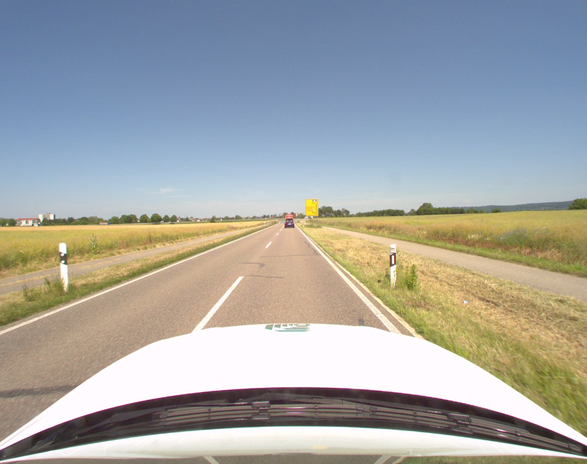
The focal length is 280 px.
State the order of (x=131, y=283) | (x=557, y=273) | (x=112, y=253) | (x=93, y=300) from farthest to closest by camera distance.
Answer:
(x=112, y=253) > (x=557, y=273) > (x=131, y=283) > (x=93, y=300)

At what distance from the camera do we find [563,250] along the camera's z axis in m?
10.5

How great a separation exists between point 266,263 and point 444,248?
427 inches

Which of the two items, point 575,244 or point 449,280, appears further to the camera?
point 575,244

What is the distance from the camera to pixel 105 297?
18.9 feet

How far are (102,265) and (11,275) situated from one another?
2.94 metres

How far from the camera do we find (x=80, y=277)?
29.6 feet

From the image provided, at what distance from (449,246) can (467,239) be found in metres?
1.74

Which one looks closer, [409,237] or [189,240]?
[409,237]

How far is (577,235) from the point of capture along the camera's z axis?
1097 cm

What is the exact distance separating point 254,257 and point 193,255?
3.45 meters

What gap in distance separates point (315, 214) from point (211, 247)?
34.4m

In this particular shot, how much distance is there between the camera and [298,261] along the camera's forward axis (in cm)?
1017

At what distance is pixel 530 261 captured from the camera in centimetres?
1010

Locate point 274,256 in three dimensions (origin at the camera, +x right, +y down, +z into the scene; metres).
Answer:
(-0.81, 0.99, 11.54)

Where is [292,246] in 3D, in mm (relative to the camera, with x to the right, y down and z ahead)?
(-114, 790, 15797)

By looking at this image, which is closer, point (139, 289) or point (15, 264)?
point (139, 289)

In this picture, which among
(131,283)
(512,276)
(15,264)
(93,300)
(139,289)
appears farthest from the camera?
(15,264)

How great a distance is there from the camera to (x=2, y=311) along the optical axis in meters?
4.61

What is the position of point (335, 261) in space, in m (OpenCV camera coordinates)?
(1.50, 1.03, 10.12)

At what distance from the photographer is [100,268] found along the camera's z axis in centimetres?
1131

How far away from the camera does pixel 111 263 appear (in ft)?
41.8

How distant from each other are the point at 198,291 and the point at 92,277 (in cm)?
510
